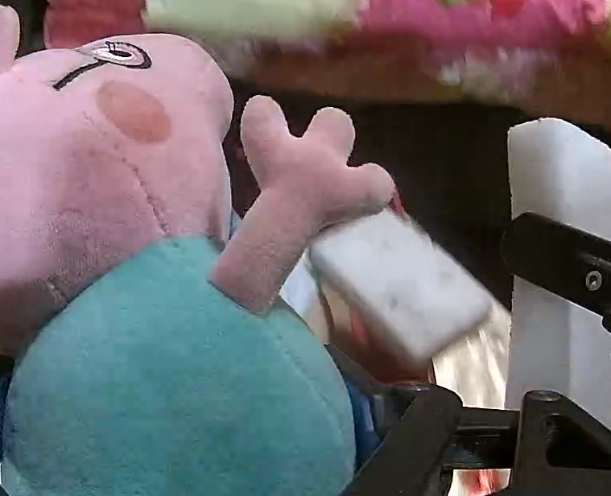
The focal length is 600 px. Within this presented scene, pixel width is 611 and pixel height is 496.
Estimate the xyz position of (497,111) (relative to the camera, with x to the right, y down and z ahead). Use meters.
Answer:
(0.199, -0.133, 0.581)

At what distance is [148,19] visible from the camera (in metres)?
0.462

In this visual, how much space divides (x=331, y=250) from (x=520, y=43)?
32.1 centimetres

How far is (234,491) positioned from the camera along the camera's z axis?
90 mm

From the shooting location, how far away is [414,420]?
9.4 centimetres

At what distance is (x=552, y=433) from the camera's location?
0.304 feet

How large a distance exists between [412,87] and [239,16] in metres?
0.176

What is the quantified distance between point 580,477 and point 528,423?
0.72 inches

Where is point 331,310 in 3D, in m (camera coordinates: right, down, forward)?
(0.015, 0.036, 0.348)

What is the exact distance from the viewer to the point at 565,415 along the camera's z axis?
0.307 ft

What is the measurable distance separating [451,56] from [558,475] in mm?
513

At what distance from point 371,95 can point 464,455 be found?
1.579ft

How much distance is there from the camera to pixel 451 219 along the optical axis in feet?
2.198

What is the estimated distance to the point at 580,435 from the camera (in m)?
0.090

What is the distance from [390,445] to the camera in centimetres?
8.5

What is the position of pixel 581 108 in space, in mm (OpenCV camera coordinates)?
(301, -141, 584)

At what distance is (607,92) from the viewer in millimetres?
572
